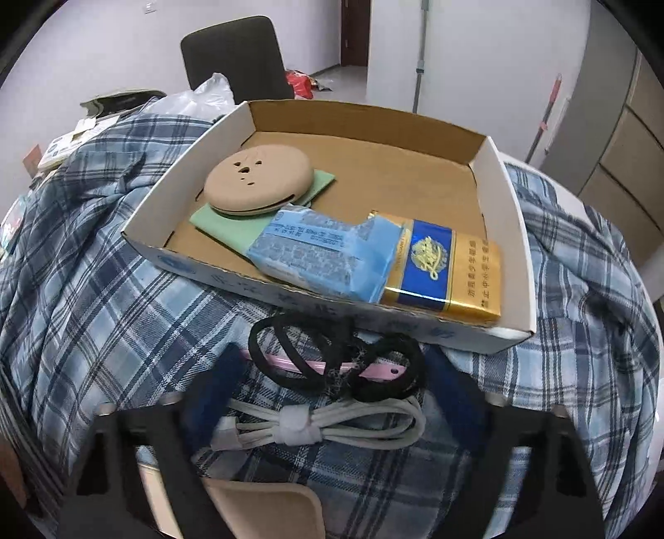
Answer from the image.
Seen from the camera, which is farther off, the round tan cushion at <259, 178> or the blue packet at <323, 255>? the round tan cushion
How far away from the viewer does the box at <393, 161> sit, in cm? 20.4 cm
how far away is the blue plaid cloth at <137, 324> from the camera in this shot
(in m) 0.133 m
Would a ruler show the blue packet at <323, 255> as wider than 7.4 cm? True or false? false
